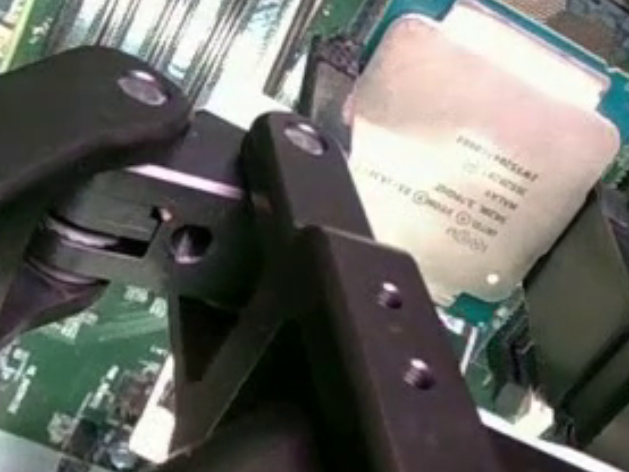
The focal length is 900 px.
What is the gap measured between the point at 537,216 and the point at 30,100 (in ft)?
0.277

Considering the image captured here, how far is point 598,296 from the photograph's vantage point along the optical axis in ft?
0.438

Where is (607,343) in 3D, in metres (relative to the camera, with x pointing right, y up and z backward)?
(0.042, -0.015, -0.127)

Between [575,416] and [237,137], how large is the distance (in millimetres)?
62

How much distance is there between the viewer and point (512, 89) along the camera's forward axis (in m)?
0.139

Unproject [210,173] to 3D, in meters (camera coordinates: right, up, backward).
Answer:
(-0.012, 0.008, -0.111)

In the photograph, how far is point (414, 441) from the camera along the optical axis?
2.86 inches

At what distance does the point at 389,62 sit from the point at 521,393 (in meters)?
0.103

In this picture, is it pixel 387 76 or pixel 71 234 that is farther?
pixel 387 76

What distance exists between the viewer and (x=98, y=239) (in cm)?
10.7

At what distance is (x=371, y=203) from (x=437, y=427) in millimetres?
75

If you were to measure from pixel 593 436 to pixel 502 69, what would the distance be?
0.186ft

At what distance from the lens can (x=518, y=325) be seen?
0.704ft

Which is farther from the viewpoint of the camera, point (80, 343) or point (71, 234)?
point (80, 343)

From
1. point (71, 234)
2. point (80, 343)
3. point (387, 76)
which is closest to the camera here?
point (71, 234)

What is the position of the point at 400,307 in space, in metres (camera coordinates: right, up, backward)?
(0.009, -0.007, -0.088)

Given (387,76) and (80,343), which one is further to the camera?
(80,343)

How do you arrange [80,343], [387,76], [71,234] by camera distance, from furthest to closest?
[80,343] > [387,76] > [71,234]

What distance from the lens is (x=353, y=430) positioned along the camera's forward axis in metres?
0.074

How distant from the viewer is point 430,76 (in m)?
0.139

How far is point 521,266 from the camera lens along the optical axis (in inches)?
5.97

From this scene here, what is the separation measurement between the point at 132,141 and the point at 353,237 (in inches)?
1.08

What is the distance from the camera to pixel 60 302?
104 millimetres
